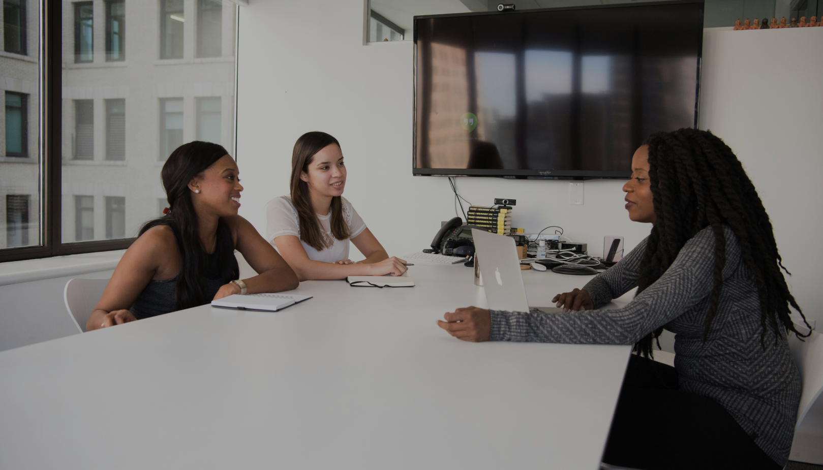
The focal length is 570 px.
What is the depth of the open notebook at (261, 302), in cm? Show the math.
Opposite edges: (211, 302), (300, 302)
True size ≈ 24.6 cm
Size in pixels = 300 − 211 = 89 px
Depth = focal length × true size / size in pixels = 570 × 24.6 / 89 = 157.6 cm
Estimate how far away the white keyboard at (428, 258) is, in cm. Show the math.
Opposite edges: (399, 257), (465, 260)
True size ≈ 31.5 cm
Size in pixels = √((465 − 399)² + (260 − 257)²) = 66 px
Depth = focal length × true size / size in pixels = 570 × 31.5 / 66 = 272.0 cm
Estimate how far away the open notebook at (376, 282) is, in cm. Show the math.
Opposite edges: (347, 282), (413, 281)
True size ≈ 23.1 cm
Size in pixels = √((413 − 347)² + (282 − 281)²) = 66 px
Depth = focal length × true size / size in pixels = 570 × 23.1 / 66 = 199.5 cm
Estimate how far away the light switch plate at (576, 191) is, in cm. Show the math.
Opposite edges: (576, 181), (576, 205)
True size ≈ 14.3 cm
Size in pixels = 205 − 181 = 24 px
Depth = focal length × true size / size in pixels = 570 × 14.3 / 24 = 339.6 cm
